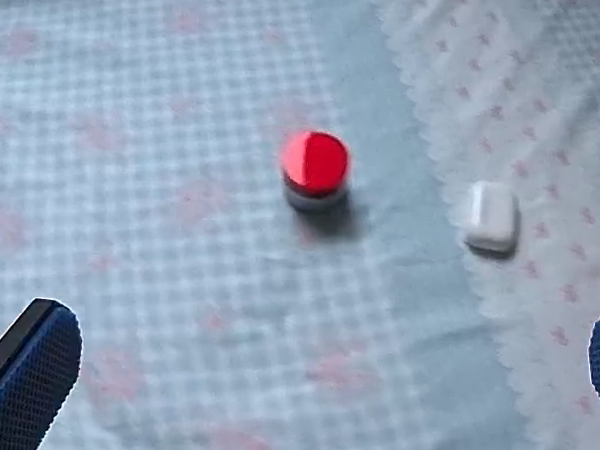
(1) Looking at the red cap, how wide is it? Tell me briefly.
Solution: The estimated width of the red cap is 2.0 in.
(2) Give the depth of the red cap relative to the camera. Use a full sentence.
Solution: Judging by eye, the red cap is 18.6 in from the camera.
